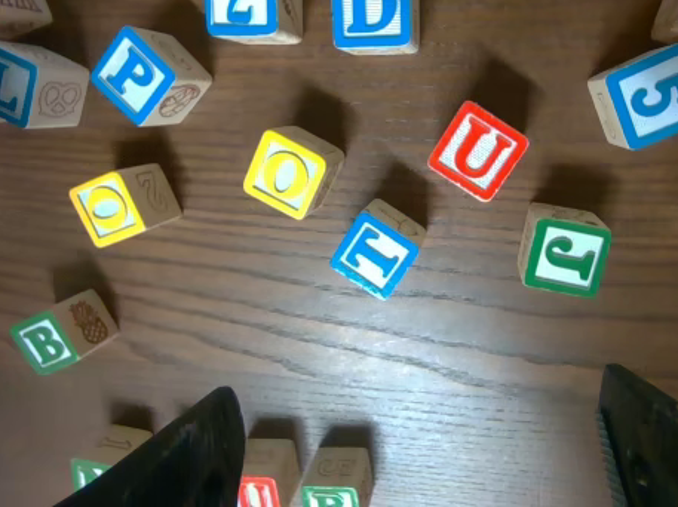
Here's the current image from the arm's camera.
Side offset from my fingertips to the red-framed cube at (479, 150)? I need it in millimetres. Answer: 29 mm to the right
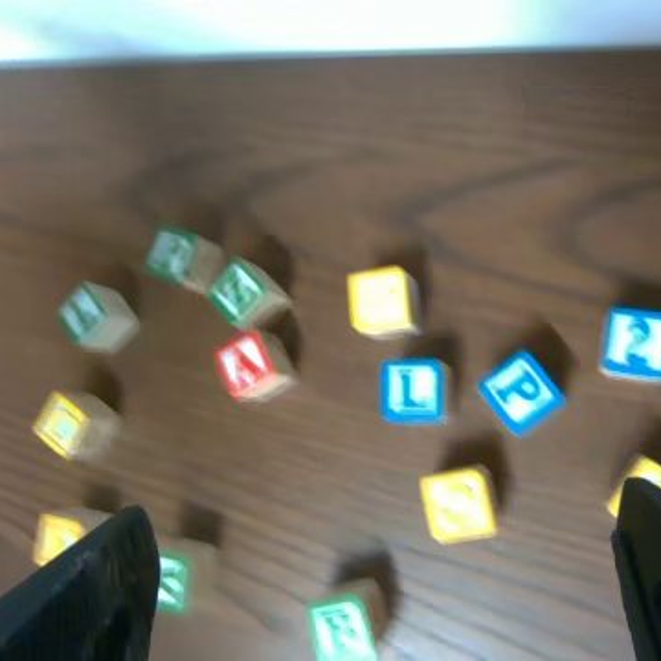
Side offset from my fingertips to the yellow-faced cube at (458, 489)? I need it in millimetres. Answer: 42 mm to the right
